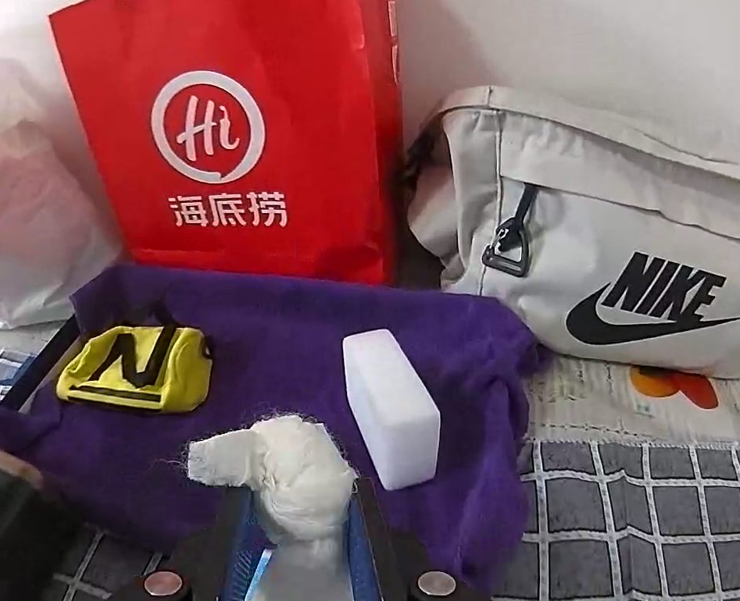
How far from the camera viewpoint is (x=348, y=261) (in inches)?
13.86

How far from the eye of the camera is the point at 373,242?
342 millimetres

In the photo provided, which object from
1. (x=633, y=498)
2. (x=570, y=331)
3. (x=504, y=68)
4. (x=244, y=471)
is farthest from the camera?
(x=504, y=68)

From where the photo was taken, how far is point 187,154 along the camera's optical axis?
1.034ft

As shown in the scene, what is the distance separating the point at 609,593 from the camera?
0.196 meters

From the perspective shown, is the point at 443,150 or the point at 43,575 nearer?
the point at 43,575

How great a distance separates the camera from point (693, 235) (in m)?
0.272

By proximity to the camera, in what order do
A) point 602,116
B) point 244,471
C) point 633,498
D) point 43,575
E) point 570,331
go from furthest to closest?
point 570,331, point 602,116, point 633,498, point 43,575, point 244,471

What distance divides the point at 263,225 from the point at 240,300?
6.3 centimetres

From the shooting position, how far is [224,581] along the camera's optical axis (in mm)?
68

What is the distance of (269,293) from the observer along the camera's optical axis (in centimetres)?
35.9

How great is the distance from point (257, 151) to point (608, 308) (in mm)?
256

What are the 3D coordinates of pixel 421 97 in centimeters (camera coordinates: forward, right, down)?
(38.4, 4.8, -17.3)

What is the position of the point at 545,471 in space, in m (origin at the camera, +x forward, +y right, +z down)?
(0.260, 0.107, 0.097)

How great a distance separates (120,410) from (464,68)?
1.240 ft

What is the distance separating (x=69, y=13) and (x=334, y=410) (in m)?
0.342

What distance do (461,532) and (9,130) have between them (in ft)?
1.462

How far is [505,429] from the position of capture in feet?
0.824

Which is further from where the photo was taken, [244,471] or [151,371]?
[151,371]

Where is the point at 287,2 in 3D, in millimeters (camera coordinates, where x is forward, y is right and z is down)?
(245, -41, -180)

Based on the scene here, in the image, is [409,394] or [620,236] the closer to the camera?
[409,394]

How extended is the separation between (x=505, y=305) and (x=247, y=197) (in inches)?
7.65

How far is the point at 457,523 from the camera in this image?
8.85 inches
